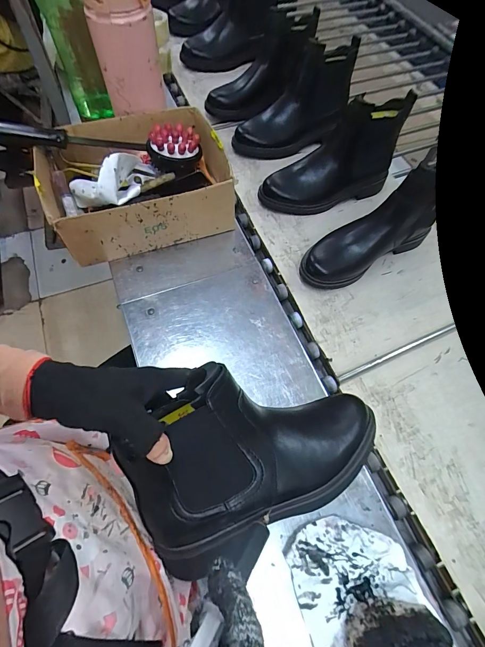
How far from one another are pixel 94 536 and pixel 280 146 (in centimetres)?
72.2

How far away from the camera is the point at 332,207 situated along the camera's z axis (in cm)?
65.3

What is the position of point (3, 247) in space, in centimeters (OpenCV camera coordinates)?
(-103.1, -32.7, 143.4)

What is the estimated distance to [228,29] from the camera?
85.5 cm

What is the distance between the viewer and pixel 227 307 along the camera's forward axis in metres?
0.51

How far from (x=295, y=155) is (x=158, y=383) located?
2.014ft

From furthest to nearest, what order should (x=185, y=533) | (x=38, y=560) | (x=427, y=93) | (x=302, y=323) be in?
(x=427, y=93), (x=302, y=323), (x=185, y=533), (x=38, y=560)

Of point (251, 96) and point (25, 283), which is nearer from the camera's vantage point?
point (251, 96)

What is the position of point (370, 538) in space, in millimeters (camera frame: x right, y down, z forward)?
(141, 237, 368)

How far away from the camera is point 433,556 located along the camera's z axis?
404mm

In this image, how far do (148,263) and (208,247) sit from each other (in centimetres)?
10.3

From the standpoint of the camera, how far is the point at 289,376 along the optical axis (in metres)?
0.47

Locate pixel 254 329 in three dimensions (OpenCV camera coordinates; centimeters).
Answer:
(1.8, 0.9, 49.7)

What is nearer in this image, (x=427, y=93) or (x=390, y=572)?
(x=390, y=572)

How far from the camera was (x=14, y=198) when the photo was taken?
1.55 m

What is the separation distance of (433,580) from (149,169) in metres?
0.73

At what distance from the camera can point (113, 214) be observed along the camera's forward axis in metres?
0.46

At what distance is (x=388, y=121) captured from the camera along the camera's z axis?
1.876 ft

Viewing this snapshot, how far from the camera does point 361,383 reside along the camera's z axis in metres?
0.50

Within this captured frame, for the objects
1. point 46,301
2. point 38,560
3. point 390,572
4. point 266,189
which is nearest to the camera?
point 38,560

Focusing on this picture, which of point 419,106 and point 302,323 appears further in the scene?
point 419,106

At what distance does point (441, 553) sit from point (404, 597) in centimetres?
8.6

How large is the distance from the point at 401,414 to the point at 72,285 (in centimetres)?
130.3
